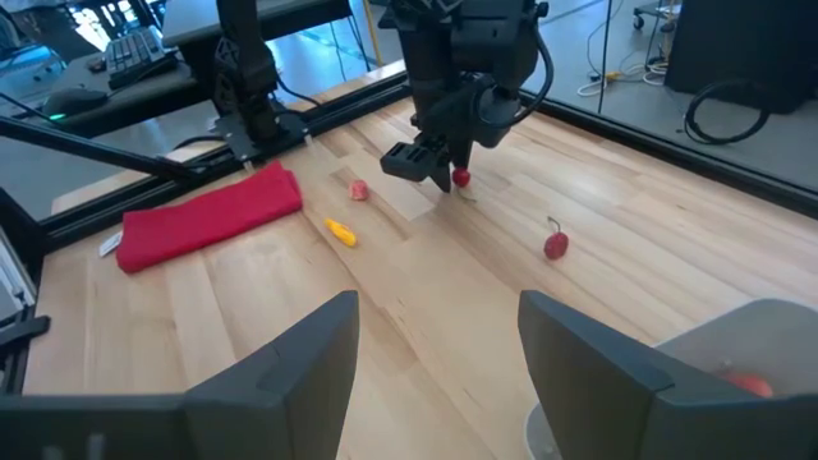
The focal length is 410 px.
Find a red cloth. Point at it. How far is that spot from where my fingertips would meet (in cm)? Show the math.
Where the fingertips would meet: at (446, 303), depth ≈ 10.9 cm
Red cloth: at (171, 230), depth ≈ 55.1 cm
Ahead = object depth - fingertip depth = 55.1 - 10.9 = 44.2 cm
Right of the fingertips ≈ -32.4 cm
Down from the fingertips ≈ -2.1 cm
Straight-line distance = √(ahead² + right² + down²) = √(44.2² + (-32.4)² + (-2.1)²) = 54.8 cm
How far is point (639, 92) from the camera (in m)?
2.356
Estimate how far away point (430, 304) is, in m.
0.403
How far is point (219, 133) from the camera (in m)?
0.771
